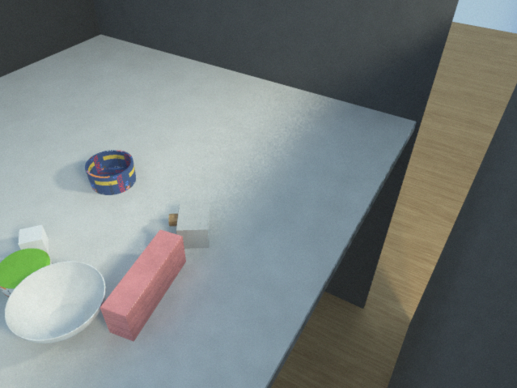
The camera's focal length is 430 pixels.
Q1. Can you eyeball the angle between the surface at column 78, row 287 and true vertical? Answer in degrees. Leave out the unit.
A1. 45

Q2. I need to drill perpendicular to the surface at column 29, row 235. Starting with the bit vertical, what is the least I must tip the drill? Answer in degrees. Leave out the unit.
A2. 0

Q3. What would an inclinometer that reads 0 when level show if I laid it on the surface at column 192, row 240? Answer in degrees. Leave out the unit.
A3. 90

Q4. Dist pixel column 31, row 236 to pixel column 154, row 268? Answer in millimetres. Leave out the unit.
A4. 254

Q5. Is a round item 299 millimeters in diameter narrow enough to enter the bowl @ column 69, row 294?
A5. No.

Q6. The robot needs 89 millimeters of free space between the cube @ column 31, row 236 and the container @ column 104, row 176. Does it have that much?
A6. Yes.

